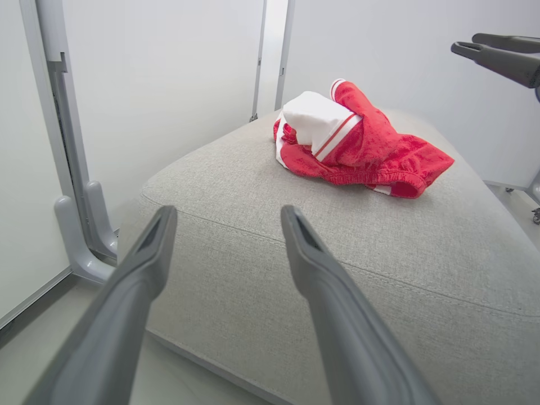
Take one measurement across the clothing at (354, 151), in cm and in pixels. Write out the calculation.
Actual size ≈ 10.1 cm
Opposite edges: (331, 183), (383, 114)
Size in the image = √((383 - 331)² + (183 - 114)²) = 86 px
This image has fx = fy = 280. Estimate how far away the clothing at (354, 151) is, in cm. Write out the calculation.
Depth = focal length × actual size / size in the image = 280 × 10.1 / 86 = 32.9 cm
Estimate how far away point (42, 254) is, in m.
0.52
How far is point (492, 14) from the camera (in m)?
0.95
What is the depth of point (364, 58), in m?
1.20
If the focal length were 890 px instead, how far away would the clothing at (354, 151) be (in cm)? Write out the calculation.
Depth = focal length × actual size / size in the image = 890 × 10.1 / 86 = 104.5 cm
